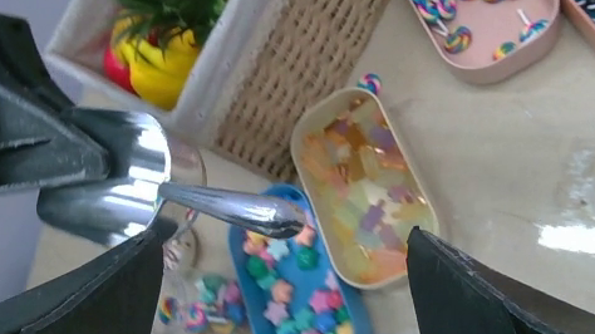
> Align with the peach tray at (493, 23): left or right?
Right.
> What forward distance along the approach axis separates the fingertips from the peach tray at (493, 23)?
Around 32.2cm.
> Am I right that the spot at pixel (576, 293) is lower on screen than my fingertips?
Yes.
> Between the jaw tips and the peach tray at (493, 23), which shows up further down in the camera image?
The jaw tips.
